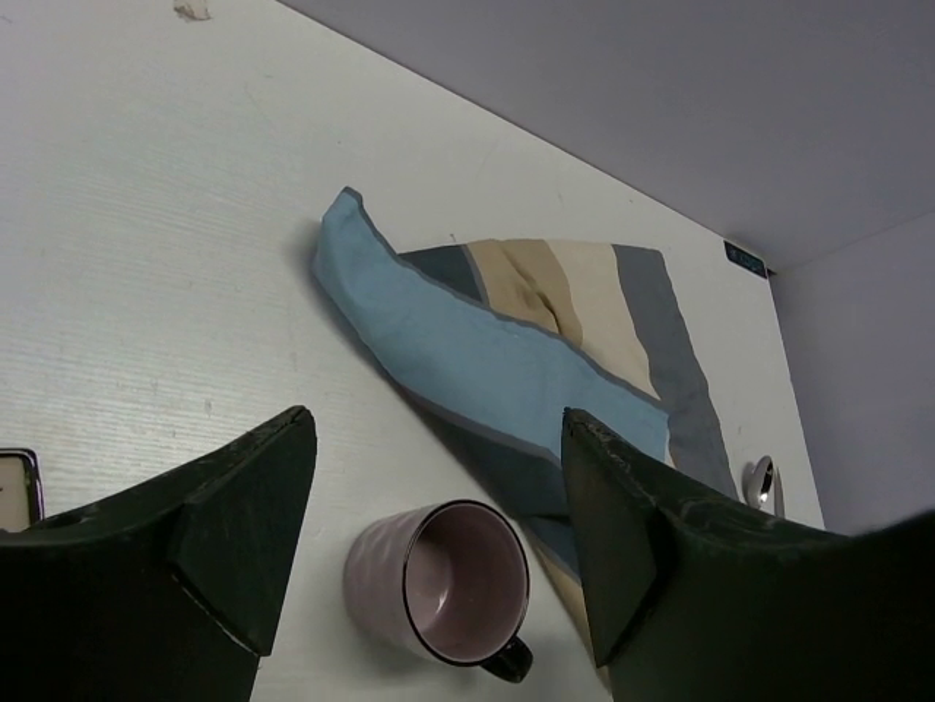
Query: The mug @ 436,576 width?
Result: Best guess: 11.6 centimeters.
